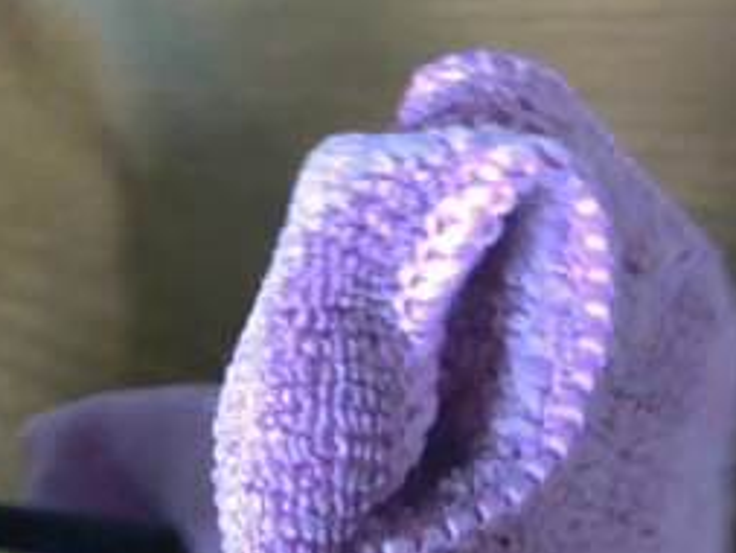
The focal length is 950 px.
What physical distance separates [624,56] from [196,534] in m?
0.15

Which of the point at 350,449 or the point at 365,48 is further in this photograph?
the point at 365,48

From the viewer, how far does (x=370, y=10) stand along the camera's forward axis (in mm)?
258

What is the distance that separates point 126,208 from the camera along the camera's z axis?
0.28 metres

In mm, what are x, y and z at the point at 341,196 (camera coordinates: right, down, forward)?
(-3, -8, 95)

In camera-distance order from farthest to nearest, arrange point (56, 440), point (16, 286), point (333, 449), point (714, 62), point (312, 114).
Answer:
point (16, 286), point (312, 114), point (56, 440), point (714, 62), point (333, 449)

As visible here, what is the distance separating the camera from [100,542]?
20.3cm

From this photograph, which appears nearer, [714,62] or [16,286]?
[714,62]

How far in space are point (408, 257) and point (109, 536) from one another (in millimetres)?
142

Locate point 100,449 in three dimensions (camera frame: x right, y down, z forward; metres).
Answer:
(-0.068, 0.044, 0.234)

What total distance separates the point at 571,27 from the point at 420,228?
153 mm

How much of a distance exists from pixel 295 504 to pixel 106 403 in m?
0.17

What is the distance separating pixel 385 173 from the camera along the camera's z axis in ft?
0.31

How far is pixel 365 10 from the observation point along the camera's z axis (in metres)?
0.26

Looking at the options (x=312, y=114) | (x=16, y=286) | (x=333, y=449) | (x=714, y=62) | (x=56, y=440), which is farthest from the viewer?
(x=16, y=286)

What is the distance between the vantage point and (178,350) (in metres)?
0.25

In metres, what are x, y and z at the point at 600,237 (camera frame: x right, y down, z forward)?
(0.023, -0.004, 0.098)

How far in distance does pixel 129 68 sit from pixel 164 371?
10.1cm

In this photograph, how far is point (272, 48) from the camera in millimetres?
269

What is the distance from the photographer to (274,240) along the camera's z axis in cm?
25.0

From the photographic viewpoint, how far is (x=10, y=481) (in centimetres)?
26.6

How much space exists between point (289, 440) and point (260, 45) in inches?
8.13

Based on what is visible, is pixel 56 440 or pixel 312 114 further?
pixel 312 114
